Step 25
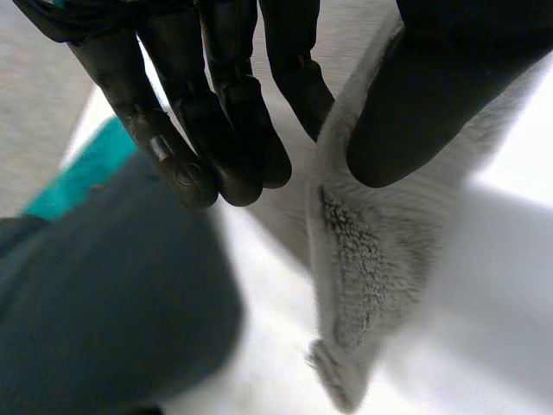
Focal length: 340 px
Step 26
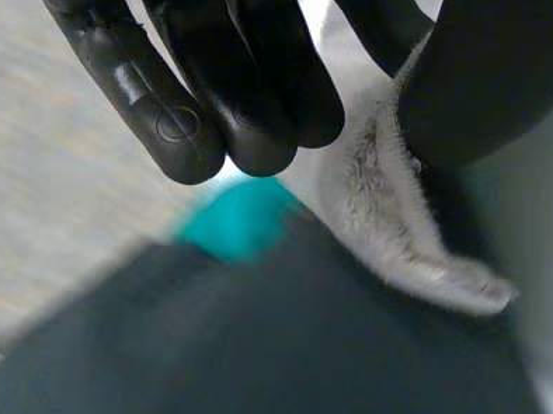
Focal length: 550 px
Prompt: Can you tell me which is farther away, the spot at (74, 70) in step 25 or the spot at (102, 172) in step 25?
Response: spot at (74, 70) in step 25

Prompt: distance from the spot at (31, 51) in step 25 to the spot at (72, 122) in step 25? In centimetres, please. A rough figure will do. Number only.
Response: 12

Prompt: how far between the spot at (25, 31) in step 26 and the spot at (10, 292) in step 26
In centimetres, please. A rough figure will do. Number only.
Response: 29

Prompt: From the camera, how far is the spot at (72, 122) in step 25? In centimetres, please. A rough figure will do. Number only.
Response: 61

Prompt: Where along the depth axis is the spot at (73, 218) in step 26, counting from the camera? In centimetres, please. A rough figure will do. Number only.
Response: 65

